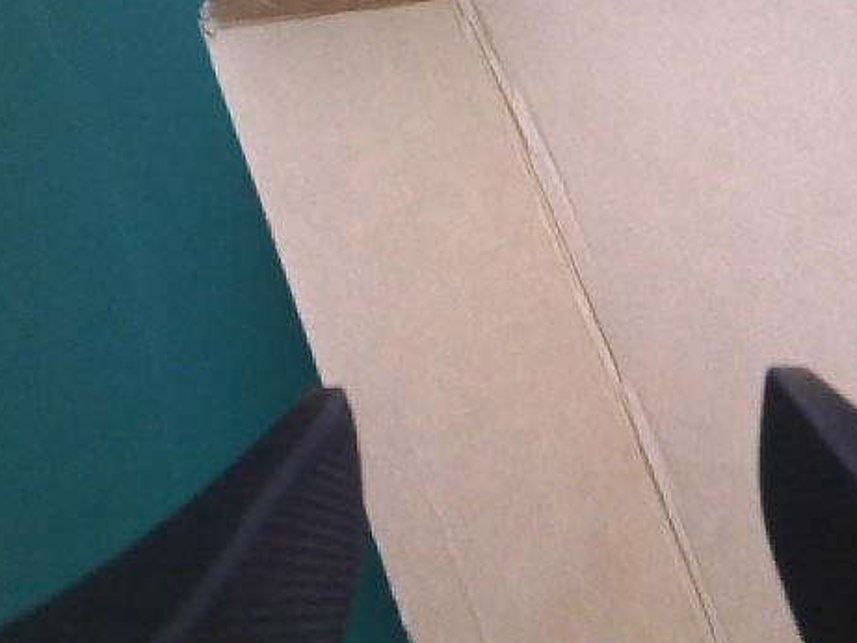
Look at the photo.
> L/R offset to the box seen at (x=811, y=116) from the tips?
Right: 3.8 in.
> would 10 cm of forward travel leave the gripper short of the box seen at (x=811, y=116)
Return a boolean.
True
